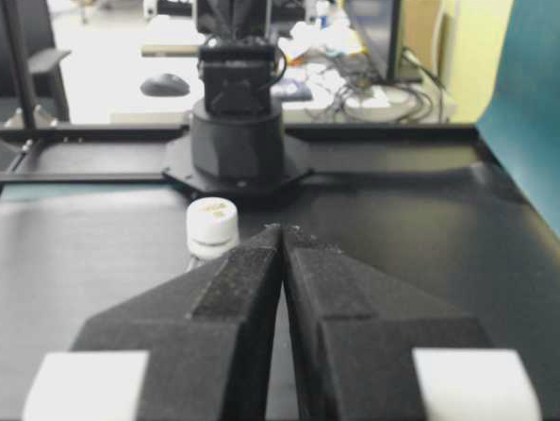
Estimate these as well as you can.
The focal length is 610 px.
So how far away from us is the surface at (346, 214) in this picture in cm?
76.7 centimeters from the camera.

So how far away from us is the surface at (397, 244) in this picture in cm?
70.8 centimeters from the camera.

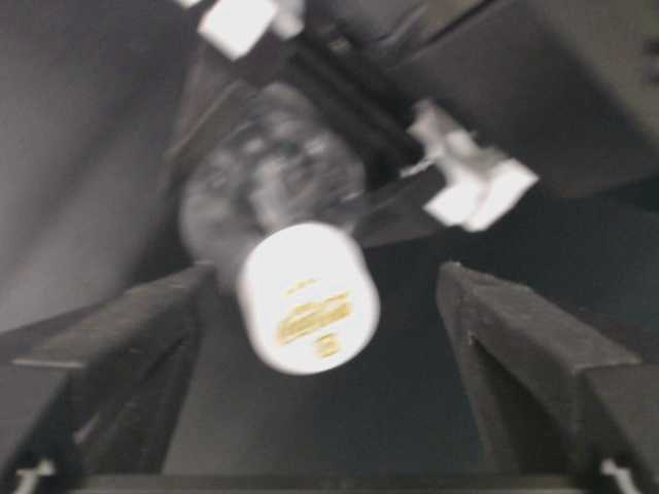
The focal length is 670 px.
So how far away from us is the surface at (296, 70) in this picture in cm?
23.9 centimeters from the camera.

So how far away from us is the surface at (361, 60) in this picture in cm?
24.7 centimeters from the camera.

